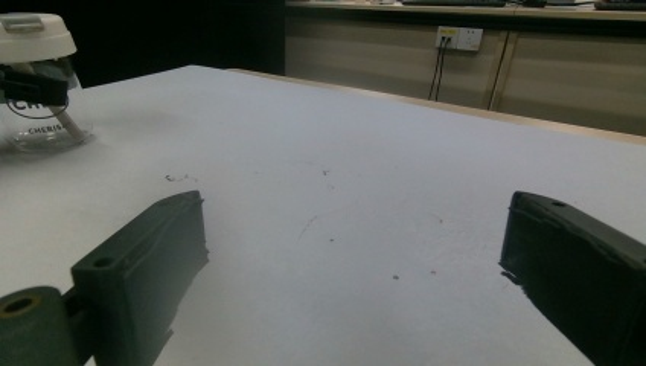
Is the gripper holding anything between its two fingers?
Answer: No, the space between the two fingers is empty.
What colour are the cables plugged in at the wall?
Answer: Black
How far are the jar seen at column 34, row 84 and the wall socket seen at column 456, row 34 from each other, in cm?
Answer: 139.0
Tell me the distance between the camera and the jar seen at column 34, row 84. In cm, please.
Answer: 27.9
The wall socket seen at column 456, row 34 — depth, in cm?
Answer: 131.4
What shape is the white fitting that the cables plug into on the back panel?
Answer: It is rectangular.
